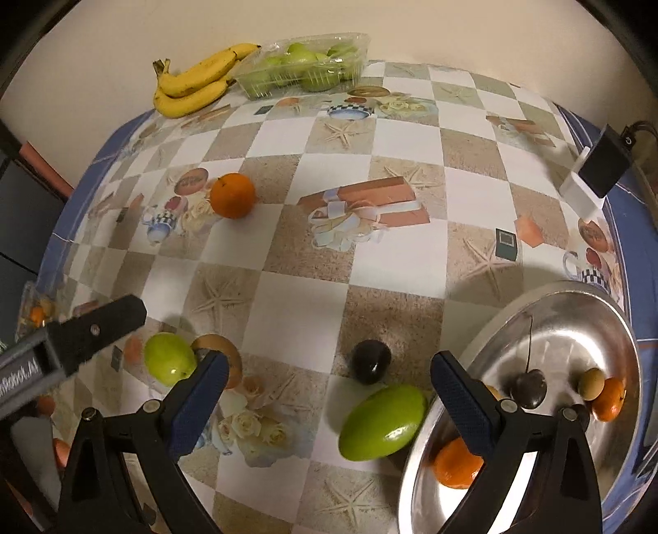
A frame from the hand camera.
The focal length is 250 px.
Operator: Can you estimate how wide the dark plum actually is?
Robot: Approx. 2.4 cm
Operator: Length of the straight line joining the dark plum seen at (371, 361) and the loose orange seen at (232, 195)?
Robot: Approx. 15.9 cm
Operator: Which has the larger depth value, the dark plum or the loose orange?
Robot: The loose orange
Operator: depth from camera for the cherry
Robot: Approx. 11.0 cm
